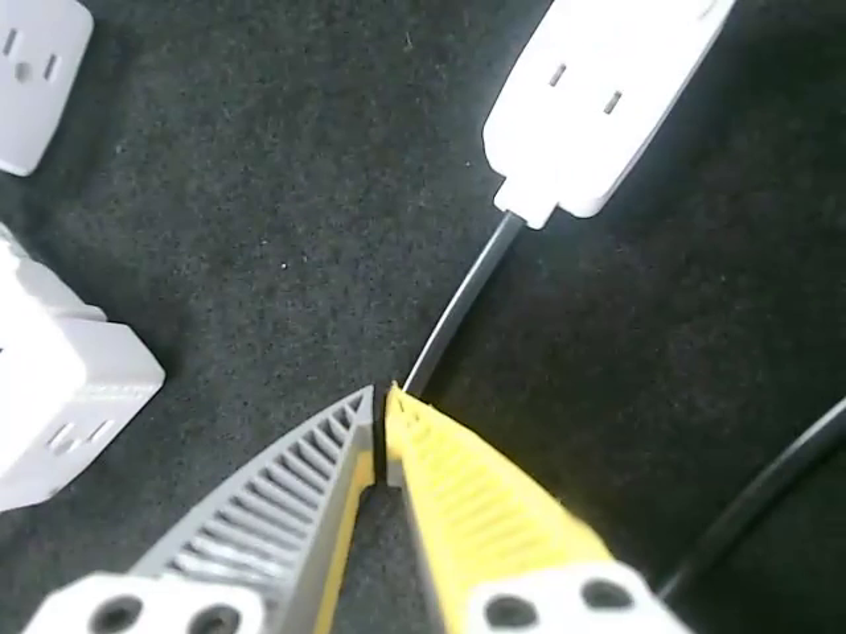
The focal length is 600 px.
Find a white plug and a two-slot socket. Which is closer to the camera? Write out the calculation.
White plug: pixel (603, 69), depth: about 11.2 cm
Two-slot socket: pixel (13, 38), depth: about 15.0 cm
Comparison: 11.2 < 15.0
Answer: white plug
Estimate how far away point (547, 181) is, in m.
0.12
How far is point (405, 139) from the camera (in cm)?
14.7
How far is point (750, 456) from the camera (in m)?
0.12
